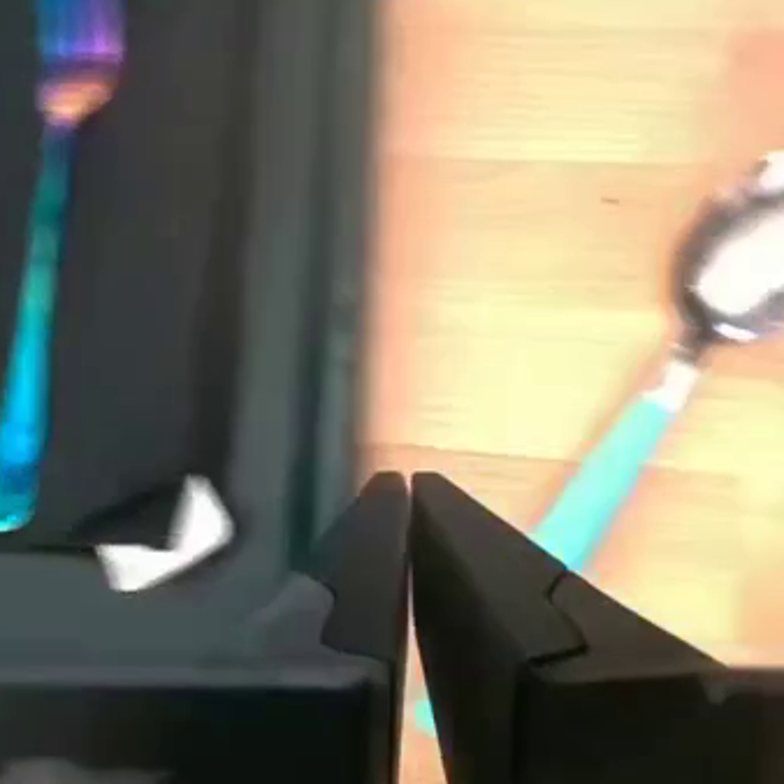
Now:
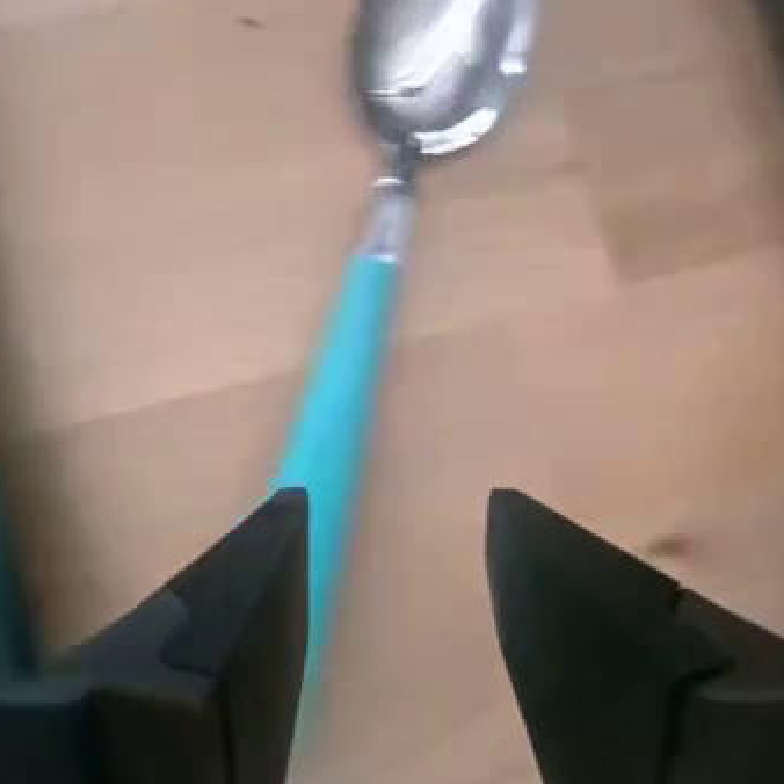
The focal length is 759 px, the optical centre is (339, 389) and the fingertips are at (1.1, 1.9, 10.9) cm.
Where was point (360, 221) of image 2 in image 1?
[651, 370]
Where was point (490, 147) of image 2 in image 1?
[771, 347]
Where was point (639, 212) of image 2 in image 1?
out of view
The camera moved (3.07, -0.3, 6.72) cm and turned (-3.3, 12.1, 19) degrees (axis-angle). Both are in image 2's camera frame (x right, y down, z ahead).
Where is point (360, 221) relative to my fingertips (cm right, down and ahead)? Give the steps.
In image 1: (651, 370)
Lens distortion: small
Without the rotation = (651, 370) rotated by (3.3, -12.1, -19) degrees = (452, 259)
Parallax in x = 452 - 360 = 92 px
Pixels from centre = 452 - 339 = 113 px
Depth = (focal length · move right - pixels from centre · move ahead) / parallax = (759 · 3.07 - 113 · 6.72) / 92 = (2330.13 - 759.36) / 92 = 1570.77 / 92 = 17.1 cm
Right of the camera = (x - centre x) · depth / focal length = (360 - 339) · 17.1 / 759 = 0.5 cm
Down from the camera = (y - centre y) · depth / focal length = (221 - 389) · 17.1 / 759 = -3.8 cm
Offset = (right, down, depth) - fingertips = (0.5, -3.8, 17.1) - (1.1, 1.9, 10.9) = (-0.6, -5.7, 6.2) cm
Would the fingertips close on that exact spot? no
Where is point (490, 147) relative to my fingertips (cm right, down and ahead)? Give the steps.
In image 1: (771, 347)
Lens distortion: small
Without the rotation = (771, 347) rotated by (3.3, -12.1, -19) degrees = (544, 206)
Parallax in y = 206 - 147 = 59 px
Pixels from centre = 206 - 389 = -183 px
Depth = (focal length · move down - pixels from centre · move ahead) / parallax = (759 · (-0.3) - (-183) · 6.72) / 59 = (-227.7 - (-1229.76)) / 59 = 1002.06 / 59 = 17.0 cm
Right of the camera = (x - centre x) · depth / focal length = (490 - 339) · 17.0 / 759 = 3.4 cm
Down from the camera = (y - centre y) · depth / focal length = (147 - 389) · 17.0 / 759 = -5.4 cm
Offset = (right, down, depth) - fingertips = (3.4, -5.4, 17.0) - (1.1, 1.9, 10.9) = (2.3, -7.3, 6.1) cm
Would the fingertips close on that exact spot? no
